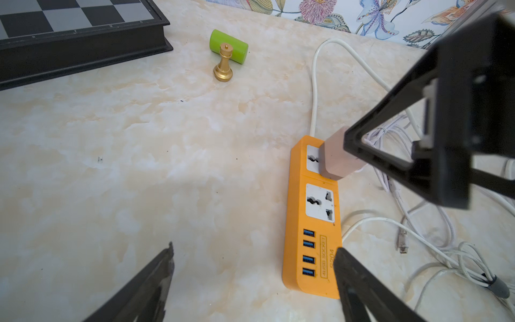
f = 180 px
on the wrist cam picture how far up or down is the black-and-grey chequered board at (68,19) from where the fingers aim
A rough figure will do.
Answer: up 13 centimetres
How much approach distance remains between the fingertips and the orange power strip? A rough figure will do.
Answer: 6 centimetres
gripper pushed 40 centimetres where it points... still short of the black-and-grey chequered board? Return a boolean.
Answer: false
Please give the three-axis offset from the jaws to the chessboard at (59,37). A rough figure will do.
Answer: left 21 centimetres, up 11 centimetres, forward 17 centimetres
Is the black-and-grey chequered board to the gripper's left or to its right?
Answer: left
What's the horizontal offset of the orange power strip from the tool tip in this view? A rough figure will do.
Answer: right 6 centimetres
